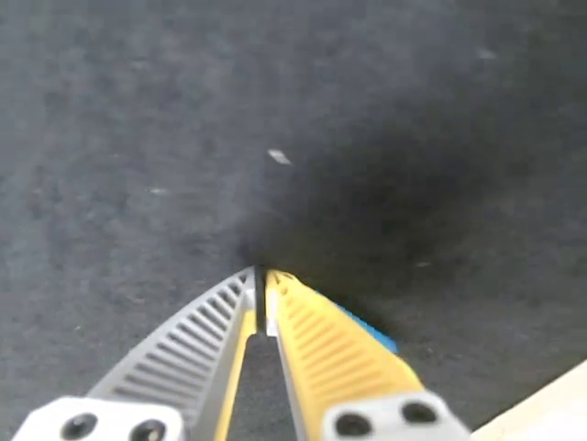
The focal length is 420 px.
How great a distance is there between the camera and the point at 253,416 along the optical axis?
0.140 metres

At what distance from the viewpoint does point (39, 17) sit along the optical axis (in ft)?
0.233

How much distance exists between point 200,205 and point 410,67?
0.166 ft

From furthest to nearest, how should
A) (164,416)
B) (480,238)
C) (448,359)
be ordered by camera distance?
(448,359) > (480,238) > (164,416)

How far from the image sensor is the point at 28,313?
0.371 feet

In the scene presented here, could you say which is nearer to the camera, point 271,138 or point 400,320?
point 271,138

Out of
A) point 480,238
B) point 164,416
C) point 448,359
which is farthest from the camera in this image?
point 448,359

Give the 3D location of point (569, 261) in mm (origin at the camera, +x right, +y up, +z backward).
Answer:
(68, -11, -99)

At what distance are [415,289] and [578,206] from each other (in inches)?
1.57

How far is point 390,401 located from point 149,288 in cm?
6.4

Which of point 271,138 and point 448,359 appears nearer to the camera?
point 271,138

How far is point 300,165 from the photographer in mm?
86

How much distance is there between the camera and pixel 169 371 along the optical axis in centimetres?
8.5

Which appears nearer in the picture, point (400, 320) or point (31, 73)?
point (31, 73)

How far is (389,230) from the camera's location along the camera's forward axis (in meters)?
0.095

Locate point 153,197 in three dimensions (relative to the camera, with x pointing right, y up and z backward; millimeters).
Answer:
(-28, 4, -91)

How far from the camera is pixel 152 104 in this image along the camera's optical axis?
0.260 feet

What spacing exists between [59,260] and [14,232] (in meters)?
0.012

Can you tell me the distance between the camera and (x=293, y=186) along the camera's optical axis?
8.9 centimetres

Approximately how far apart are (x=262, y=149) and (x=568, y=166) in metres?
0.062

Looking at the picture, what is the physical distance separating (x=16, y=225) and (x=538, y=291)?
0.416ft

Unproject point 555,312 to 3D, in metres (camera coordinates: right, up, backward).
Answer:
(0.071, -0.025, -0.109)

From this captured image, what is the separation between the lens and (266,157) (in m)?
0.085
